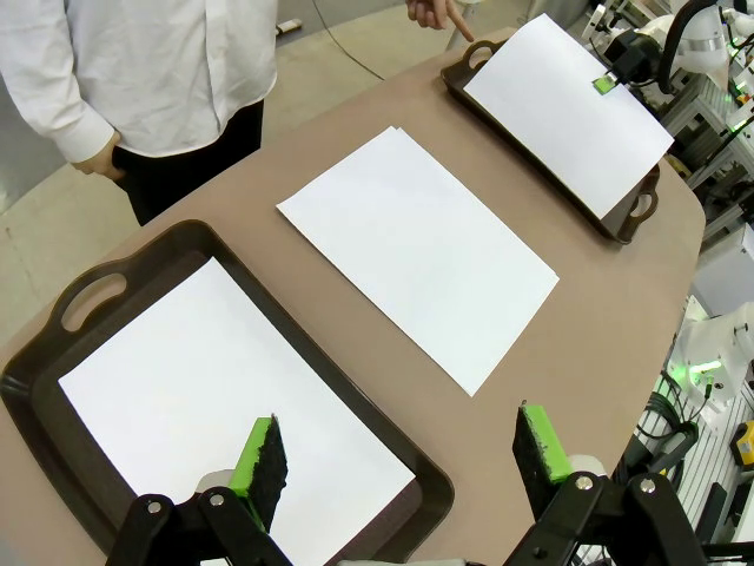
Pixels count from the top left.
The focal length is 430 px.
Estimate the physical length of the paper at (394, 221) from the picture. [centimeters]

30.0

